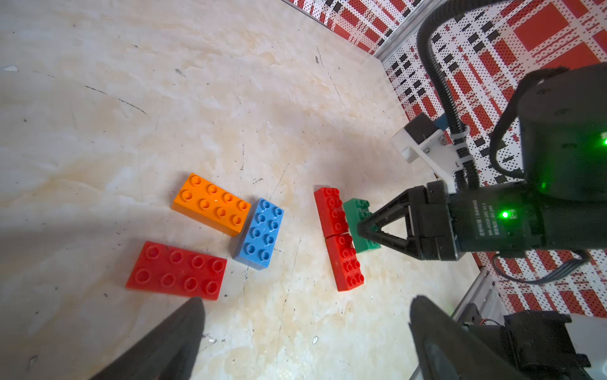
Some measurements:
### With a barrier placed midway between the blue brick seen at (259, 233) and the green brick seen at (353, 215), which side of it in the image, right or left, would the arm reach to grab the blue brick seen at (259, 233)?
left

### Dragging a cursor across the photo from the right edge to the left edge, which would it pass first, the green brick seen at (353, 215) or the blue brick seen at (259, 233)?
the green brick

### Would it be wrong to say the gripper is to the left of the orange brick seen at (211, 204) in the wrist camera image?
yes

